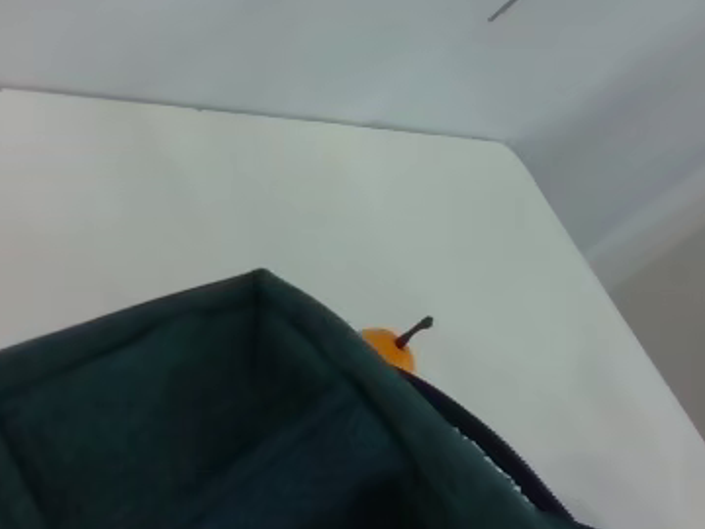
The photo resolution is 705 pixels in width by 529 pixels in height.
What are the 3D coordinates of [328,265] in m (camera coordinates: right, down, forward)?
(-0.013, 0.001, 0.630)

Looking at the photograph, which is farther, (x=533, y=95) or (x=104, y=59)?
(x=533, y=95)

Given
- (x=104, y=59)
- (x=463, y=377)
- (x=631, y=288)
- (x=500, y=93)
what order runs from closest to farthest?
(x=104, y=59), (x=463, y=377), (x=500, y=93), (x=631, y=288)

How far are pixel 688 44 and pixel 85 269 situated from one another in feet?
1.890

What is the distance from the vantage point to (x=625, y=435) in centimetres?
78.2

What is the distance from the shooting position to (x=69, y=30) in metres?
0.500

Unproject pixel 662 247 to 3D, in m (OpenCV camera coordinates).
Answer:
(0.390, -0.021, 1.510)

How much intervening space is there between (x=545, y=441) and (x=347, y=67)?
24.4 cm

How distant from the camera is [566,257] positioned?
0.878m

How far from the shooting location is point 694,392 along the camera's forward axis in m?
1.524

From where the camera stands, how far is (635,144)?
108.1cm

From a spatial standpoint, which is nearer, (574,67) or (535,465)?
(535,465)

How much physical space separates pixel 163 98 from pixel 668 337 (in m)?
1.078

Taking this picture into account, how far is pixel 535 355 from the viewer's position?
752 mm

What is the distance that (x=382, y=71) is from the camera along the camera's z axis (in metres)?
0.691

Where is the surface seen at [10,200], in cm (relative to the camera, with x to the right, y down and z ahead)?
(-13.8, -2.6, 48.0)

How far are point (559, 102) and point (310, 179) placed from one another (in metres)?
0.295

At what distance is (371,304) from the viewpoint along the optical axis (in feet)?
2.095

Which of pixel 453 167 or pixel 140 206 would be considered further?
pixel 453 167

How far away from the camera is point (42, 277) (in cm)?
46.8

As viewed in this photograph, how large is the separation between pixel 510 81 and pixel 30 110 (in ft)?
1.245

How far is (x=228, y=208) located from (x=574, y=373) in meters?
0.296

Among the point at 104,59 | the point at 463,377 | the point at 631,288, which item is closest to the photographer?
the point at 104,59
